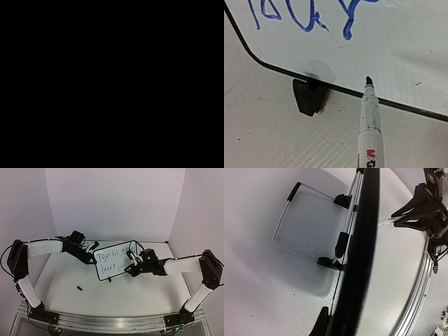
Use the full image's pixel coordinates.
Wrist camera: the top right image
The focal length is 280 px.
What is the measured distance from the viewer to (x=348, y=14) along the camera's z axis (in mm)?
153

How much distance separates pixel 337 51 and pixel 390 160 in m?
0.089

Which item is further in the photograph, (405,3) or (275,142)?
(275,142)

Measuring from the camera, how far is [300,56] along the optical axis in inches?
8.31

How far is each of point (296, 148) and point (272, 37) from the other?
0.092 m

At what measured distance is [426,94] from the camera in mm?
171

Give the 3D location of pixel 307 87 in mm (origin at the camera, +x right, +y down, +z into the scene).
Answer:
(-21, 3, 211)

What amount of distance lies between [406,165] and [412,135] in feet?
0.073

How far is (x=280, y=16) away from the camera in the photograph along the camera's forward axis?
0.186 meters

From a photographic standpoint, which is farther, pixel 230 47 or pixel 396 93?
pixel 230 47

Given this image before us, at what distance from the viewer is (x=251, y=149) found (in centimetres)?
25.1

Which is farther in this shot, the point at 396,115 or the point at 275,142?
the point at 275,142

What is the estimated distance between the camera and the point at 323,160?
22.0 cm

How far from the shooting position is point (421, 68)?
0.511 feet

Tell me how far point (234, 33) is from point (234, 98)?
0.079 metres

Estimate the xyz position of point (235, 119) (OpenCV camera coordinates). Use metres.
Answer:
(-0.101, 0.037, 0.268)

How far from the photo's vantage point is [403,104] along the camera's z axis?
19.1 cm
